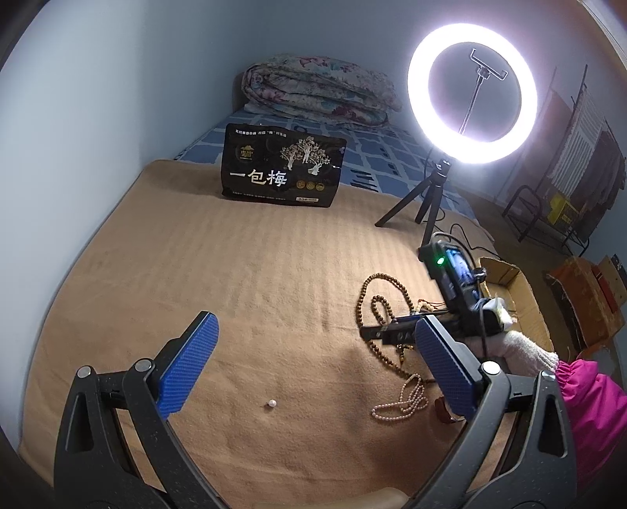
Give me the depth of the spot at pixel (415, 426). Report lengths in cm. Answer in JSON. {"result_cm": 22.7}
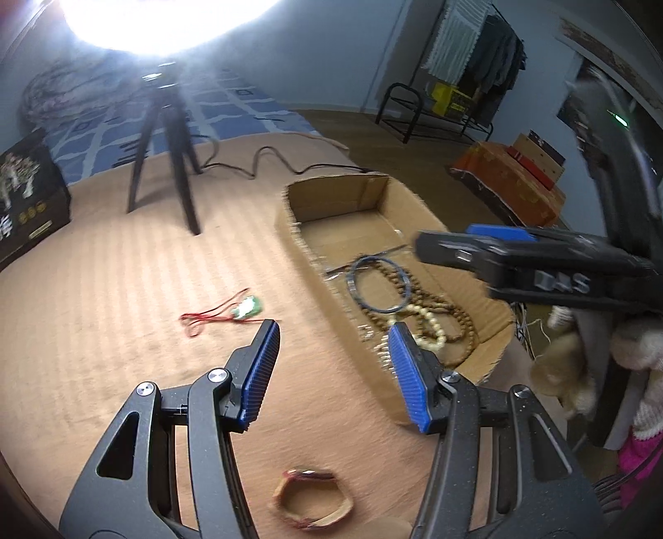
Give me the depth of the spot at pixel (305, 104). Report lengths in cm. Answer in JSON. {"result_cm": 155.0}
